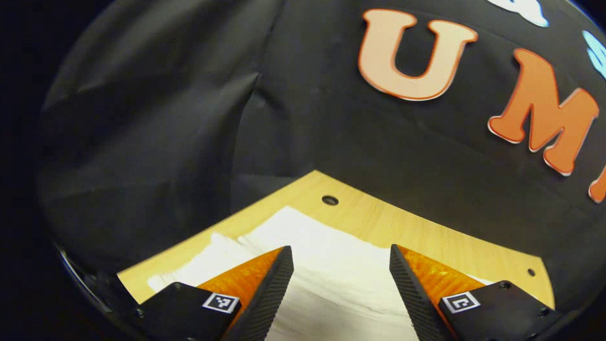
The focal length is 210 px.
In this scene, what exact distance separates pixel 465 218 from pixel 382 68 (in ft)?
1.931

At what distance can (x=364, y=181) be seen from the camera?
0.659m

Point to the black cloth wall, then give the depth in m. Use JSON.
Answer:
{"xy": [187, 90], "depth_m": 0.479}

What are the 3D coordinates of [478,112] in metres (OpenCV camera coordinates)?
(0.443, -0.171, 0.365)

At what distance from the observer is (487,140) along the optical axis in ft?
1.233

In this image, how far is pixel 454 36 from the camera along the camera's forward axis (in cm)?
30.6

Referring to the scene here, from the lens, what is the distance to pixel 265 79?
23.72 inches

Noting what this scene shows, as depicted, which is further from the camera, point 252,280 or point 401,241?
point 401,241

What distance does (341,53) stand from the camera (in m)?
0.511

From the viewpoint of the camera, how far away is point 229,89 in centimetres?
57.2

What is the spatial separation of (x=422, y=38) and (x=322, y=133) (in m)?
0.461

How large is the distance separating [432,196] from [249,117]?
2.179 ft

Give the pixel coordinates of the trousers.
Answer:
(341, 302)

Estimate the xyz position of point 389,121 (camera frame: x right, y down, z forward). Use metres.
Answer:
(0.241, -0.160, 0.527)

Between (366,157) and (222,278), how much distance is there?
0.585 metres

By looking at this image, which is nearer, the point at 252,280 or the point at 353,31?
the point at 252,280

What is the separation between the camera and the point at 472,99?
0.362 metres

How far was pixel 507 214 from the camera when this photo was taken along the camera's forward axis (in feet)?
1.245
